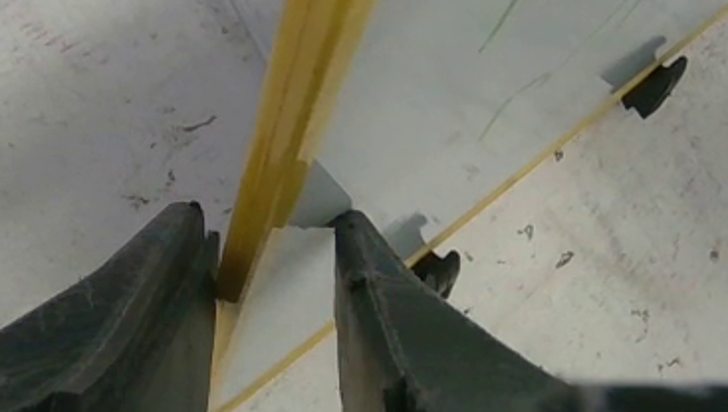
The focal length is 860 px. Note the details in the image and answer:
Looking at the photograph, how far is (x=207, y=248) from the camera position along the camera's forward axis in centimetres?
13.1

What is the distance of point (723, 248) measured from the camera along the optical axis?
1.408 feet

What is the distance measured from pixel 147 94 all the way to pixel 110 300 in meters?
0.192

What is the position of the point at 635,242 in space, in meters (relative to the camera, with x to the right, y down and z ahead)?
(0.121, 0.015, 0.398)

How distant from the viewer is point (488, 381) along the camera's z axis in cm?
7.7

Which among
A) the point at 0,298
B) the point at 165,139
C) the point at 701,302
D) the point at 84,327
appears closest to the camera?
the point at 84,327

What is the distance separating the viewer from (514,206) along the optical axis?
1.182 ft

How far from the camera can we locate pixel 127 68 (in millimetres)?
275

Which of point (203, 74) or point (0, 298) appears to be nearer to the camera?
point (0, 298)

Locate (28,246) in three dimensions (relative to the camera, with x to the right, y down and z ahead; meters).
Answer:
(-0.103, 0.012, 0.259)

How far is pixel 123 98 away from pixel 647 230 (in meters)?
0.247

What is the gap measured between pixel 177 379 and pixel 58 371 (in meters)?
0.030

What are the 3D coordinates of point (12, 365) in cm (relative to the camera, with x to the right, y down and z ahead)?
(-3.2, 1.5, 7.8)

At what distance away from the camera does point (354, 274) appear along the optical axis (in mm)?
110

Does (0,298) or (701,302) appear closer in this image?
(0,298)

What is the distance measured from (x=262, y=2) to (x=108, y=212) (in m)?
0.092

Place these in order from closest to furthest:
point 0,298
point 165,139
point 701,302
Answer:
point 0,298, point 165,139, point 701,302

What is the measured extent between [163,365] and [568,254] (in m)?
0.301

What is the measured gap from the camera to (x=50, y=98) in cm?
26.1

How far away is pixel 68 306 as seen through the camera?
0.315ft

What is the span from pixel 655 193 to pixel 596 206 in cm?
3.9

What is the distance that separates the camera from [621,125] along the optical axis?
39.4cm

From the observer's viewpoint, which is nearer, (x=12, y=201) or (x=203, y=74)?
(x=12, y=201)
